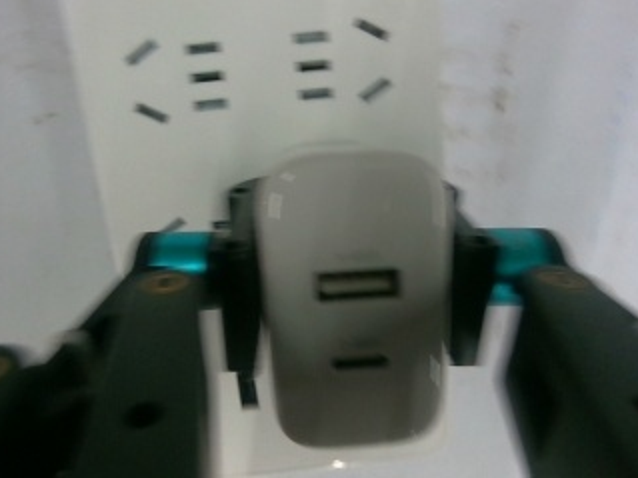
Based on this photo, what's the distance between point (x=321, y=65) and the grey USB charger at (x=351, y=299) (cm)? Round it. roughly 5 cm
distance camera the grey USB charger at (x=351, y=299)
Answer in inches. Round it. roughly 3 in
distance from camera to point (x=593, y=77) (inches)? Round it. roughly 5 in
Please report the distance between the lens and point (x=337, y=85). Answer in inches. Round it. roughly 4 in
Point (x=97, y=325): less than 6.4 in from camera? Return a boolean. true
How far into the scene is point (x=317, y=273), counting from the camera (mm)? roughly 87 mm
